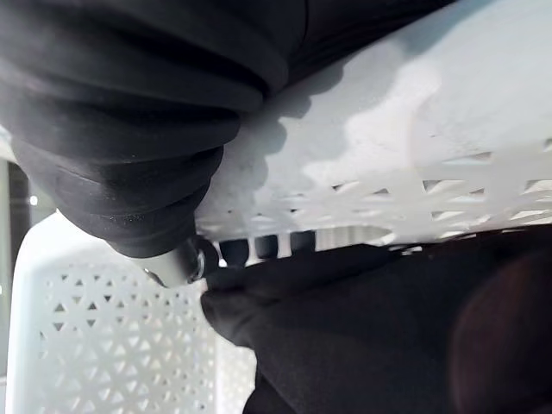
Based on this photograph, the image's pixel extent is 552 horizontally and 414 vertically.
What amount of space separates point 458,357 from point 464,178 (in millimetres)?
96

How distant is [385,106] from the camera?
0.197ft

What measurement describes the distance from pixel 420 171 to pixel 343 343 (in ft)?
0.33

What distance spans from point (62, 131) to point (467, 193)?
11.1cm

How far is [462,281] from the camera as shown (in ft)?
0.45

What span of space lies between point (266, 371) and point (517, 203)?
140mm

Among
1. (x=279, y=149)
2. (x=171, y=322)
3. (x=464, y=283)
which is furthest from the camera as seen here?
(x=171, y=322)

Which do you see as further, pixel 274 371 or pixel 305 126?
pixel 274 371

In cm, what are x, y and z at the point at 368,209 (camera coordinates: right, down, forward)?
(3.9, -0.4, 10.2)

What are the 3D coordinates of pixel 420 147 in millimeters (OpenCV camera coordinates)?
(40, -19, 68)

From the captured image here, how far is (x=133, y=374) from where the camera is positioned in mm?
185

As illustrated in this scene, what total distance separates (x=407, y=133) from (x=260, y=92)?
39mm

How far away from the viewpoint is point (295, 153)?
0.241 ft

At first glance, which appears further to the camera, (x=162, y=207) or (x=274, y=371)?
(x=274, y=371)

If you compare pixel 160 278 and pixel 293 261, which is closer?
pixel 160 278

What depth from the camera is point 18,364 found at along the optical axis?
13.8cm

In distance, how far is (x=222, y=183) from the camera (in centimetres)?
8.8

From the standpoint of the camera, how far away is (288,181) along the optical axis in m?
0.08

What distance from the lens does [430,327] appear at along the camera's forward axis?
132 mm

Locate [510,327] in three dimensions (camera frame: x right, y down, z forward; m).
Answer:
(0.118, 0.053, 0.123)

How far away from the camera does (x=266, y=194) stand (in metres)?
0.09

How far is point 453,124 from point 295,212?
2.41 inches

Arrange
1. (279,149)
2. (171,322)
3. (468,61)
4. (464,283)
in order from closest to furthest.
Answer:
(468,61), (279,149), (464,283), (171,322)
